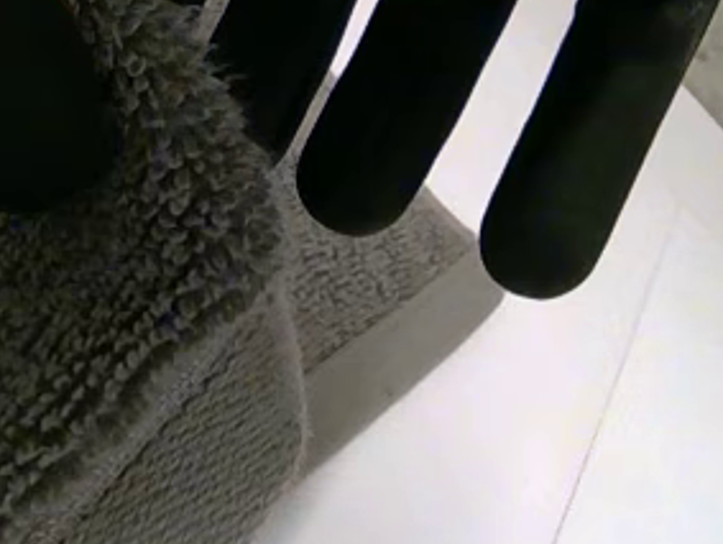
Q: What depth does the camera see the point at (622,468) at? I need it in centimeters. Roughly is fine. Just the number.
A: 30
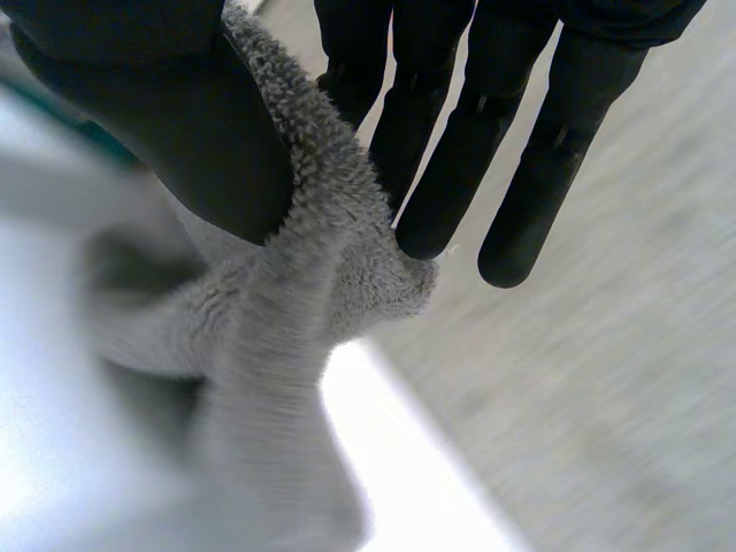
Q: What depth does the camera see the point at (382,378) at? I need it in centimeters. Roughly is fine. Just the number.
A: 62
